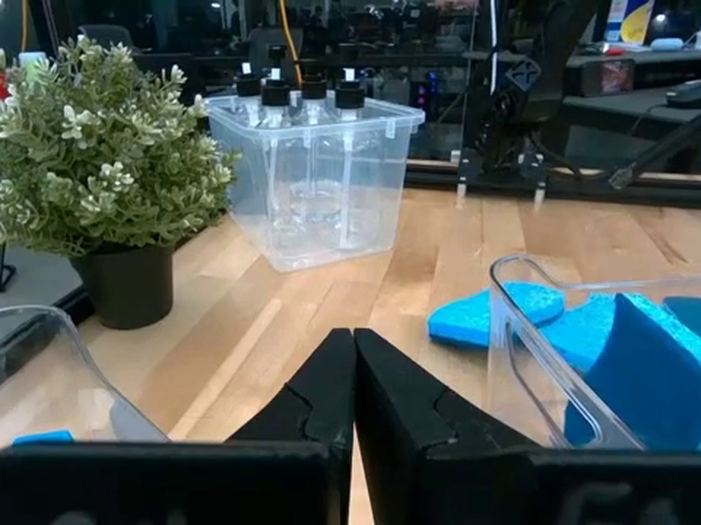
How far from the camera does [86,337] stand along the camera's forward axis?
0.376m

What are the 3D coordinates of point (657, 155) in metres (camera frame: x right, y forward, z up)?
(0.426, 0.695, 0.150)

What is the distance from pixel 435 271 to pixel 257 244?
0.197 m

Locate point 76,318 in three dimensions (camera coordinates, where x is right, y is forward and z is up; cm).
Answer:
(-24.1, 39.3, -4.9)

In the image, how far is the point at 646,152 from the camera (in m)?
0.702

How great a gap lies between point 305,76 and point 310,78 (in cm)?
2.9

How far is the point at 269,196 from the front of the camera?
1.429 ft

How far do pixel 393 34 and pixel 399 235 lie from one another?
3.225 meters

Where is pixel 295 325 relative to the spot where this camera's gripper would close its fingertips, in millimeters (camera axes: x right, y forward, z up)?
(-48, 291, -34)

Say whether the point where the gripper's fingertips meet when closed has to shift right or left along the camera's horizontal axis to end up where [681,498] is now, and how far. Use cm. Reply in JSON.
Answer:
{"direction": "right", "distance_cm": 2.4}

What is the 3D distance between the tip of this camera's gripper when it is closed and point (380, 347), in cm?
1.7

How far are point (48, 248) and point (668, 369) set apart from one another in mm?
360

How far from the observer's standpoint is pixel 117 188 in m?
0.285

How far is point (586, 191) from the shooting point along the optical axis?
708 millimetres

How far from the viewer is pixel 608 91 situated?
1223 mm

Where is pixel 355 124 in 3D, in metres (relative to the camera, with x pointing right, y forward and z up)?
(0.003, 0.436, 0.126)

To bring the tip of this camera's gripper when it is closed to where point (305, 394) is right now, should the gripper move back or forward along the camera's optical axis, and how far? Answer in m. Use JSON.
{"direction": "back", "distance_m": 0.039}

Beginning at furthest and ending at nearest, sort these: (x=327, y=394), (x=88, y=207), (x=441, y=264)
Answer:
(x=441, y=264) → (x=88, y=207) → (x=327, y=394)

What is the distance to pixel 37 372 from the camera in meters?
0.332

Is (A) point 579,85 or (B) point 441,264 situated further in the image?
(A) point 579,85

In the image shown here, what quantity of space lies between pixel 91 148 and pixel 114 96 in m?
0.045

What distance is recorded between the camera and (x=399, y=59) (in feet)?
11.221

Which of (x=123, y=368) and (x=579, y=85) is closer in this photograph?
(x=123, y=368)

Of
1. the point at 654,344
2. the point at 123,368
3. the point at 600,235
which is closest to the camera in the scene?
the point at 654,344

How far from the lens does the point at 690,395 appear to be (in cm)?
19.6

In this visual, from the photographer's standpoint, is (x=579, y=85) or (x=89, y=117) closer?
(x=89, y=117)

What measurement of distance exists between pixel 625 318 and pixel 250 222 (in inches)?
15.19
